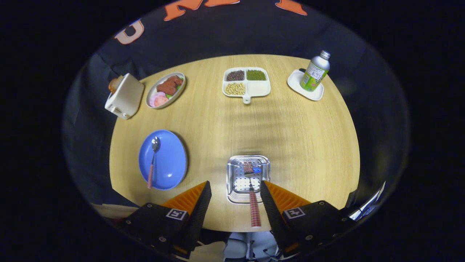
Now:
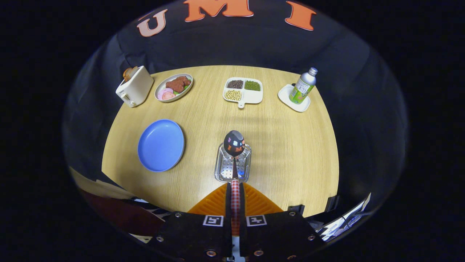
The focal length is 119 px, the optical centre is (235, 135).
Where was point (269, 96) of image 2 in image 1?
[277, 85]
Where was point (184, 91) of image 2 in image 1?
[177, 93]
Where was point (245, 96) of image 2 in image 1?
[249, 89]
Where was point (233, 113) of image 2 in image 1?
[239, 110]
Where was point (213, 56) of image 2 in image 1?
[203, 49]
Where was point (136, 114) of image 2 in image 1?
[131, 126]
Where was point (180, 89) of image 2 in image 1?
[172, 91]
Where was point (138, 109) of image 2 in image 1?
[132, 121]
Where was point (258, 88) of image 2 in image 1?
[263, 78]
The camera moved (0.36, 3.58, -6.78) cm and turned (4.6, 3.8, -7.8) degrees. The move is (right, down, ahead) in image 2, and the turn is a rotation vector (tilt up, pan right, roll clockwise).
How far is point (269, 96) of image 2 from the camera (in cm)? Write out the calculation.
Match in image 1: (277, 85)
Lens distortion: too large to triangulate
Depth: about 45.3 cm
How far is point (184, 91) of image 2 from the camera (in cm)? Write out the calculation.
Match in image 1: (177, 93)
Lens distortion: too large to triangulate
Depth: about 44.5 cm
